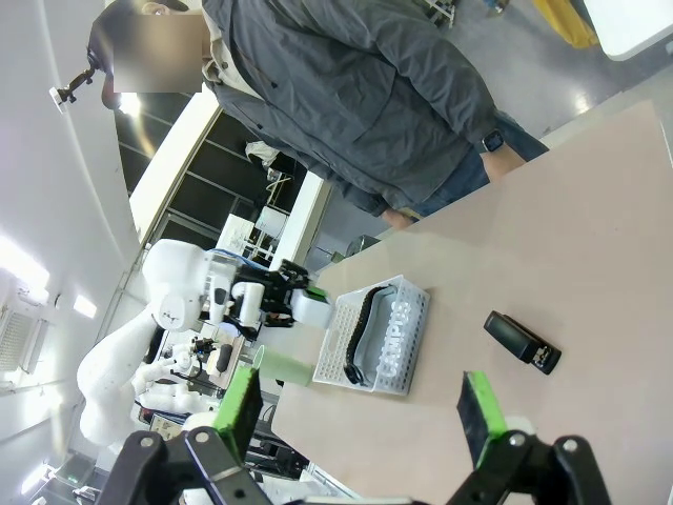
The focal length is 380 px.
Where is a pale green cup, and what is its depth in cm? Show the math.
Pixel: (274, 365)
Endpoints: (255, 357), (310, 381)
Span in the image = √((310 - 255)² + (381 - 357)²) = 60 px
Actual span ≈ 16.8 cm
Distance from the camera = focal length × actual span / span in the image = 380 × 16.8 / 60 = 106.4 cm
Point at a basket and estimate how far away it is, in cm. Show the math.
Pixel: (403, 326)
Endpoints: (359, 390), (385, 281)
Span in the image = √((385 - 359)² + (390 - 281)²) = 112 px
Actual span ≈ 20.8 cm
Distance from the camera = focal length × actual span / span in the image = 380 × 20.8 / 112 = 70.6 cm
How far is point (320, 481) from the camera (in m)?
1.005
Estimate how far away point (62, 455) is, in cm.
347.3
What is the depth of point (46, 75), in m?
1.612
